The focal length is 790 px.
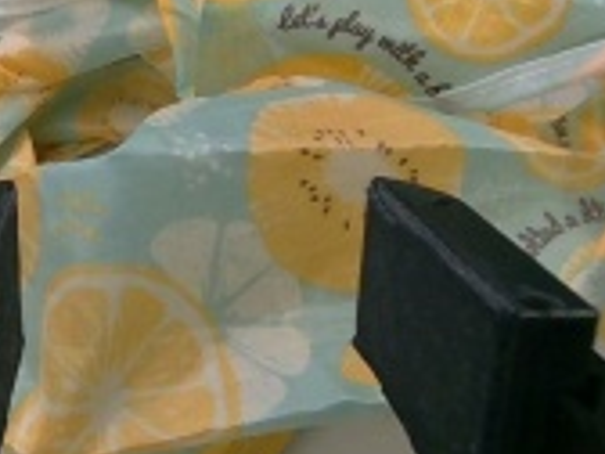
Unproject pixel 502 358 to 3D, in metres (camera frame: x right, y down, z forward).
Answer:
(0.017, 0.012, 0.076)

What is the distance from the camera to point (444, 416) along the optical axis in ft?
0.28

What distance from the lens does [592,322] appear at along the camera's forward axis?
2.99 inches

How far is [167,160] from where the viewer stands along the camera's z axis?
5.81 inches

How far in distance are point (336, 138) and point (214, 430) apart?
63 millimetres

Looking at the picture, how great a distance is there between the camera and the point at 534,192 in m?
0.19

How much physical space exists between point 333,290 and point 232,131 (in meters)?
0.04

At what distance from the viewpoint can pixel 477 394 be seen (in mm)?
79

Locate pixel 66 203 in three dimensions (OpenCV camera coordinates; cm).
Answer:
(-4.5, -0.4, 14.4)

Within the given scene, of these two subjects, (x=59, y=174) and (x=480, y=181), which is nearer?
(x=59, y=174)

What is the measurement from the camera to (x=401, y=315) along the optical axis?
3.70 inches

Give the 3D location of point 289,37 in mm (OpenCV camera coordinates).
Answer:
(-3, -47, 198)

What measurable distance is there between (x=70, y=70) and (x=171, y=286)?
0.491ft

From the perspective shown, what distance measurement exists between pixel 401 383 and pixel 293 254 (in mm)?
72

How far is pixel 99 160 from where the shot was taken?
14.4cm

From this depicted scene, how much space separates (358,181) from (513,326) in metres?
0.10

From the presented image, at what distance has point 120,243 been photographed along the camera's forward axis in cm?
14.5

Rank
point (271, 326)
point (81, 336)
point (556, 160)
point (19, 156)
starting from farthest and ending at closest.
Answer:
point (19, 156) → point (556, 160) → point (271, 326) → point (81, 336)

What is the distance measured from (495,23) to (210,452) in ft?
0.40

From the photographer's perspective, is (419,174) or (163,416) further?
(419,174)

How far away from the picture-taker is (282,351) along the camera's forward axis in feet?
0.53

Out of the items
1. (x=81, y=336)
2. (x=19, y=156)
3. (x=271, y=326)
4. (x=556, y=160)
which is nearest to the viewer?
(x=81, y=336)

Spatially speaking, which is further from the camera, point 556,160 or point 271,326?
point 556,160
